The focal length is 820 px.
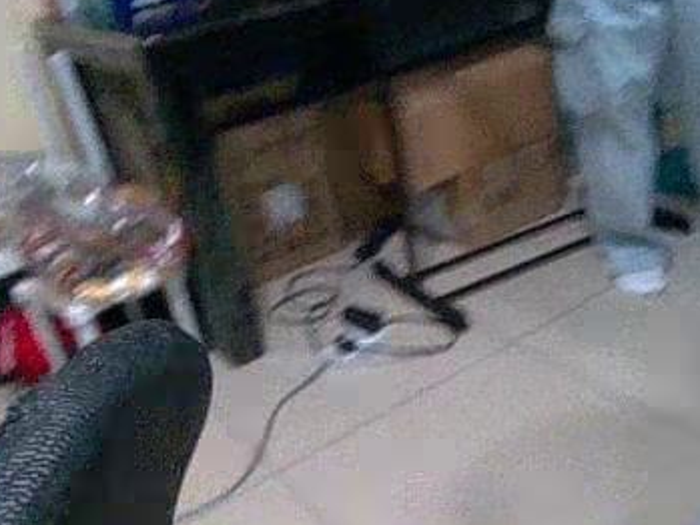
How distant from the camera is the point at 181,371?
93 millimetres

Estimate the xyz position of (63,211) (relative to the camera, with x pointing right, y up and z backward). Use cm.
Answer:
(-49.1, 8.5, -144.4)

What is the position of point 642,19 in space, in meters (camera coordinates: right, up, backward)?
(0.519, 0.429, -1.434)

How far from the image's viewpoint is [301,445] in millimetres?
1416

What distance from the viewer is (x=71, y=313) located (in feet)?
4.93

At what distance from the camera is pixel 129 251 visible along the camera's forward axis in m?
1.52

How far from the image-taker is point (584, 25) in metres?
1.46

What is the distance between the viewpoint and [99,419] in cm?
7.3

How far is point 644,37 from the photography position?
4.758ft

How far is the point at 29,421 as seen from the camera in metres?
0.07

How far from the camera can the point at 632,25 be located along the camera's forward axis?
1.44 m
